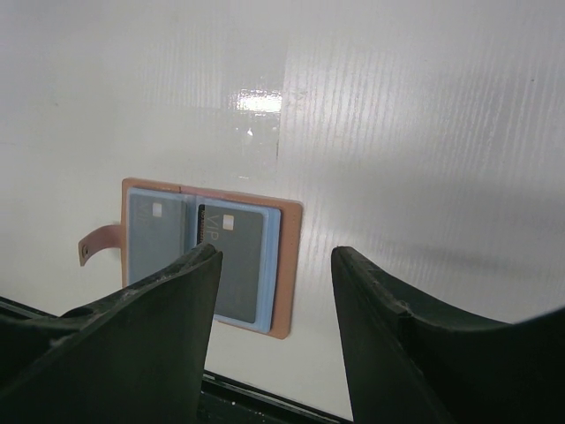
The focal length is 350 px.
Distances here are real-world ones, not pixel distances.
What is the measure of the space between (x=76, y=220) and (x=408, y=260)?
0.950 feet

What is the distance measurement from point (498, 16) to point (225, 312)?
263 mm

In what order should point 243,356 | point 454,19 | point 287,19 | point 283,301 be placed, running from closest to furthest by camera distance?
point 454,19, point 287,19, point 283,301, point 243,356

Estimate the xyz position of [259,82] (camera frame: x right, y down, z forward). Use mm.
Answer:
(-15, -89, 244)

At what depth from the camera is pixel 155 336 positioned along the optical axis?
0.247 ft

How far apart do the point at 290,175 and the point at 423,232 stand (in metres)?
0.10

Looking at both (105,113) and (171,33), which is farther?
(105,113)

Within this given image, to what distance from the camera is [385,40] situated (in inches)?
8.39

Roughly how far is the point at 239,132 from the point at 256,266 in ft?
0.32

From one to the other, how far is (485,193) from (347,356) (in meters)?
0.15

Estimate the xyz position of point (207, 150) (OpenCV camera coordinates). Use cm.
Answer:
(-5.6, -4.5, 26.5)

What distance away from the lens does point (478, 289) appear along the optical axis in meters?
0.21

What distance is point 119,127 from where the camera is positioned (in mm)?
289

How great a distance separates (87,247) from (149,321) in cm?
24.1

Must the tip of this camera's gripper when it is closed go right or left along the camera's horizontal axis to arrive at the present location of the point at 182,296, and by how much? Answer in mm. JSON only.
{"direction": "left", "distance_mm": 24}

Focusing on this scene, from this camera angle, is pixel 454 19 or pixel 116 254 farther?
pixel 116 254

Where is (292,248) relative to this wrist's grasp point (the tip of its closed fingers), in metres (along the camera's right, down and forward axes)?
(0.011, 0.010, 0.100)

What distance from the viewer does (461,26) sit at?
199 millimetres

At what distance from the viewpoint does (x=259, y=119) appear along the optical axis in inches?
9.73

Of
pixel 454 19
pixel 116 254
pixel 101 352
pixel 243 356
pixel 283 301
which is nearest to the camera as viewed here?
pixel 101 352

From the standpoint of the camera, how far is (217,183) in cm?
26.6

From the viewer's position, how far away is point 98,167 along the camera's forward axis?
302mm

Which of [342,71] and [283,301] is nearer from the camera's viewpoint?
[342,71]

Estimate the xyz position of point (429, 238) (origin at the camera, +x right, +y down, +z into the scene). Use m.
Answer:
(0.095, 0.019, 0.220)

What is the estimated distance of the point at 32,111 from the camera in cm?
31.9

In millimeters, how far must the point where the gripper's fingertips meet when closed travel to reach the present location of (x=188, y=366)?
60

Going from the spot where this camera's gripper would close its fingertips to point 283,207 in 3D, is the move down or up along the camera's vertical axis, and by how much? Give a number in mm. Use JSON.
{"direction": "up", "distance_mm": 20}
